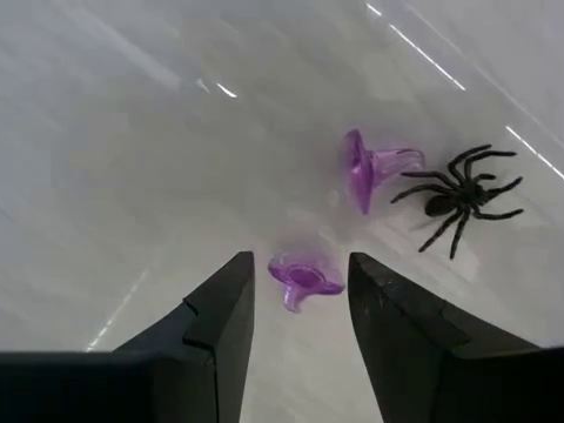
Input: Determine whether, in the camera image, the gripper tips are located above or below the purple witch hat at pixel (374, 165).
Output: Below
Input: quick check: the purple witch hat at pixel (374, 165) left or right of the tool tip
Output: Right
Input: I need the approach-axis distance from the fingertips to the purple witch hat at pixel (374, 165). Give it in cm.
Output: 0.9 centimetres
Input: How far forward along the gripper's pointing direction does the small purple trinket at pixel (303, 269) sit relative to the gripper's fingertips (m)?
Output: 0.012 metres
